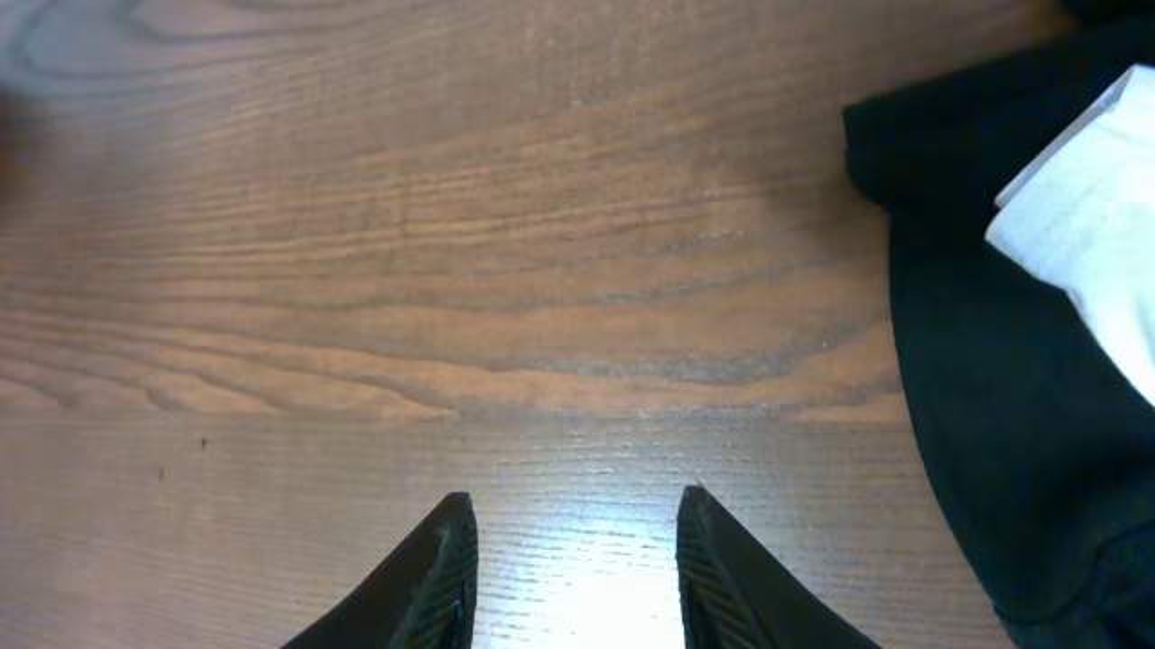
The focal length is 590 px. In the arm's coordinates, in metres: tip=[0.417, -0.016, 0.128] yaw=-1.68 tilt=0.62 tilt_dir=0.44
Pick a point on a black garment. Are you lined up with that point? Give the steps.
Black garment: at (1033, 417)
Going straight down, the gripper lands at: (700, 446)
Gap right in the image: about 0.105 m
Gap up in the image: about 0.015 m
Image right, in the arm's axes = (cos(yaw), sin(yaw)) = (cos(-1.68), sin(-1.68)) = (-0.109, -0.994)
Image up, in the arm's axes = (-sin(yaw), cos(yaw)) = (0.994, -0.109)
Move = gap right * image right + gap up * image up = 0.105 * (-0.109, -0.994) + 0.015 * (0.994, -0.109) = (0.003, -0.106) m
Target = tip + move = (0.417, -0.016) + (0.003, -0.106) = (0.420, -0.122) m
Length of the move = sqrt(0.003^2 + (-0.106)^2) = 0.106 m
Lined up (within 0.02 m)? 0.106 >= 0.02, so no
